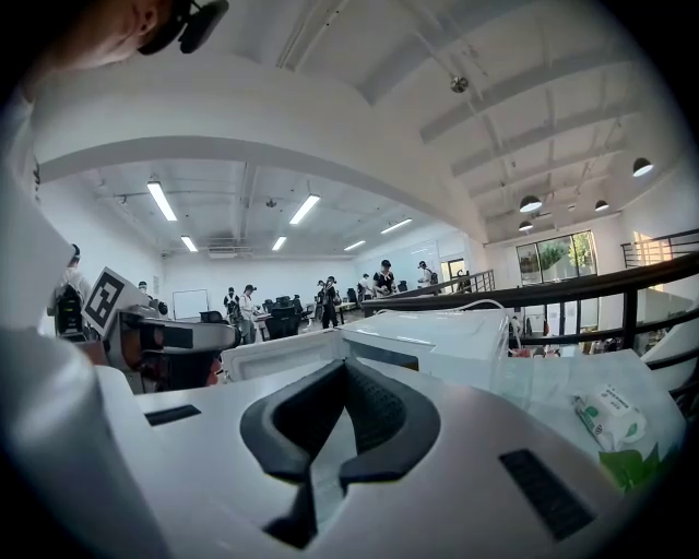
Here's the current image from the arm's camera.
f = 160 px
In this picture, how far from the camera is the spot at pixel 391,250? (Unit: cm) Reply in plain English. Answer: From the viewpoint of this photo, the spot at pixel 391,250 is 593.6cm away.
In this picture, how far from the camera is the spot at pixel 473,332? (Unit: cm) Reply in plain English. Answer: From the viewpoint of this photo, the spot at pixel 473,332 is 26.7cm away.
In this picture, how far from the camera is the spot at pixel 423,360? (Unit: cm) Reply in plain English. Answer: From the viewpoint of this photo, the spot at pixel 423,360 is 28.1cm away.
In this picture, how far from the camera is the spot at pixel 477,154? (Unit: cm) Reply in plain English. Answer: From the viewpoint of this photo, the spot at pixel 477,154 is 276.5cm away.
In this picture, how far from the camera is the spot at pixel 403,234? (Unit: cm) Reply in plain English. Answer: From the viewpoint of this photo, the spot at pixel 403,234 is 572.3cm away.
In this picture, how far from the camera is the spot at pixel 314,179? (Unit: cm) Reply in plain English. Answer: From the viewpoint of this photo, the spot at pixel 314,179 is 339.6cm away.
